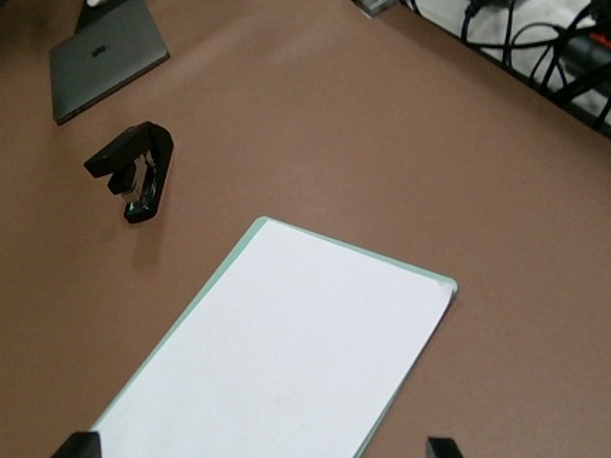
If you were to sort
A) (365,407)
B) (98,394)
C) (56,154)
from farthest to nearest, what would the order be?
(56,154)
(98,394)
(365,407)

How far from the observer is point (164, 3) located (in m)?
1.045

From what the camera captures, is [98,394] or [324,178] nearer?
[98,394]

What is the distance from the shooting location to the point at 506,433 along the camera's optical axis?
341 mm

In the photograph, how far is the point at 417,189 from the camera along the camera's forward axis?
1.650 feet

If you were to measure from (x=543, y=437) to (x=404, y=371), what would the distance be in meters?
0.100

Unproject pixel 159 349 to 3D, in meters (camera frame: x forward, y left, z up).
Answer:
(0.492, 0.132, -0.109)

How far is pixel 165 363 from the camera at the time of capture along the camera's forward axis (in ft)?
1.575

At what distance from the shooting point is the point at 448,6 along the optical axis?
686mm

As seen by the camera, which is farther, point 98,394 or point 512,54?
point 512,54

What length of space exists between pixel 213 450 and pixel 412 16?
0.556 m

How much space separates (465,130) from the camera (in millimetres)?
529

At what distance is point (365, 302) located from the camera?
0.443m

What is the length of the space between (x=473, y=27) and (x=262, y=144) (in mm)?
276

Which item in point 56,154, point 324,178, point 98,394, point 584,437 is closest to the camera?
point 584,437

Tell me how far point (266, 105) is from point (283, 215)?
7.85 inches

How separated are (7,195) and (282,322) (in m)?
0.548

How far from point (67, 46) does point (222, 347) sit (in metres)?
0.851

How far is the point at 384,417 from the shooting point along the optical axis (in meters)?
0.377

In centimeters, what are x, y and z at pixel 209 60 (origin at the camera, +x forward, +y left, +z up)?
(82.4, 14.2, 25.0)

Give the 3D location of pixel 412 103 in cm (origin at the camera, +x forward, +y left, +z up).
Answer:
(58.5, -11.3, 13.2)

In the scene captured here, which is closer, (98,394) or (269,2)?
(98,394)

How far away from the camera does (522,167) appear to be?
18.66 inches
